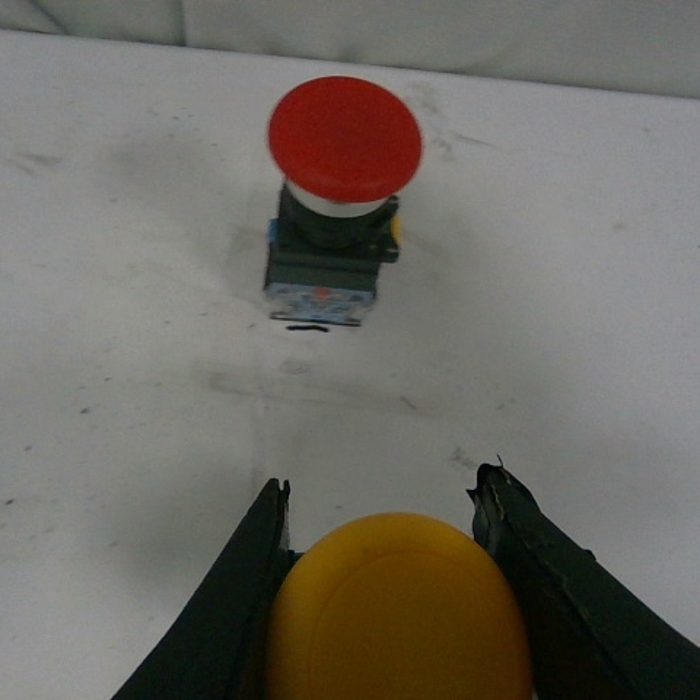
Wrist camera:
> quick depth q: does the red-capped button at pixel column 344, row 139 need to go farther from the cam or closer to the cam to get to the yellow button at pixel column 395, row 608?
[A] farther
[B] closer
[B]
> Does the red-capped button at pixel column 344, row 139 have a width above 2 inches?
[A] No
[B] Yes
[A]
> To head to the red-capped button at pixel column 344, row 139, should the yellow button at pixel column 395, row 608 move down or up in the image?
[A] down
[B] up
[B]
